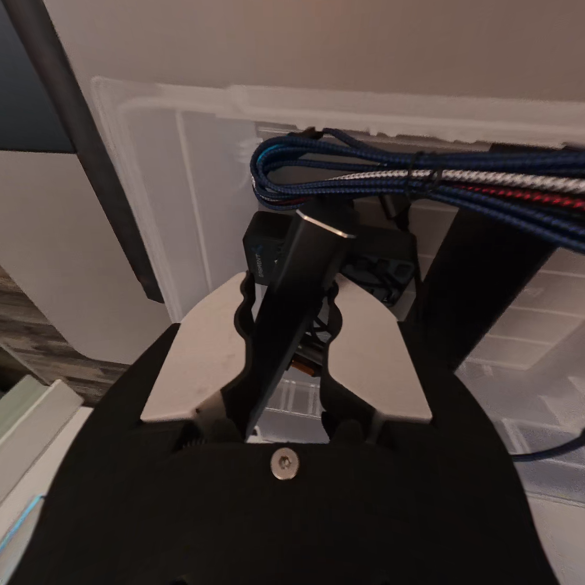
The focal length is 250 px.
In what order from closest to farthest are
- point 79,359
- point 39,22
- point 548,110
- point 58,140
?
point 548,110, point 39,22, point 58,140, point 79,359

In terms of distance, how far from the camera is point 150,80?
14.0 centimetres

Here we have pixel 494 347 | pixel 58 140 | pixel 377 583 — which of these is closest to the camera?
pixel 377 583

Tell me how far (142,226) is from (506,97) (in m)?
0.191

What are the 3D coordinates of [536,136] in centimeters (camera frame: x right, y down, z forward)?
(6.8, -4.3, 6.8)

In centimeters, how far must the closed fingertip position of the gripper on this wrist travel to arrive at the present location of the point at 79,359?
257.2

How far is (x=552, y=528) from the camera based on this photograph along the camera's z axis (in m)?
1.559

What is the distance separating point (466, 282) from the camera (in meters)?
0.134

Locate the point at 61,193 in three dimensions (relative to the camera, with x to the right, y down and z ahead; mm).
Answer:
(-183, -78, 194)

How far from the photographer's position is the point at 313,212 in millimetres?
97

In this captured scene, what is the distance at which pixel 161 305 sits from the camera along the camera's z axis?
26.1 centimetres

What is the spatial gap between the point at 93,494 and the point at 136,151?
120mm

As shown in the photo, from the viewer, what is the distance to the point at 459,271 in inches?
5.64

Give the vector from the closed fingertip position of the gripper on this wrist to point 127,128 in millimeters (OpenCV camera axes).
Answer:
(-67, -58, -44)

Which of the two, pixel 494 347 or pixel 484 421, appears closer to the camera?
pixel 484 421

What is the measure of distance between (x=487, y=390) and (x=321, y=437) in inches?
6.42

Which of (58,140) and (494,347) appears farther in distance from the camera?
(494,347)

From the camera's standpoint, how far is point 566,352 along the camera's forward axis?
0.684 feet

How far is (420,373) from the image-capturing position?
0.073 meters

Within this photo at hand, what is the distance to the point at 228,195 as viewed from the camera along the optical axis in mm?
174

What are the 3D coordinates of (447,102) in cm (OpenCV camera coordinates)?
(4.2, -5.1, 6.6)

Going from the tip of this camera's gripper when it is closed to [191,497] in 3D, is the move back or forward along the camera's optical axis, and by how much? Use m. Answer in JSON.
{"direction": "back", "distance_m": 0.098}

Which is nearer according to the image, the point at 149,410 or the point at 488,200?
the point at 149,410

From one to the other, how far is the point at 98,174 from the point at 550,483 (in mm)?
391

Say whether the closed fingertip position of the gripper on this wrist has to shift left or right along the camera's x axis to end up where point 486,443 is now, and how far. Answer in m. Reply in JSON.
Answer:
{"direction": "right", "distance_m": 0.045}

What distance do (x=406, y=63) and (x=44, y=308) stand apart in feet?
1.368

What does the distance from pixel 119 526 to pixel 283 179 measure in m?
0.166
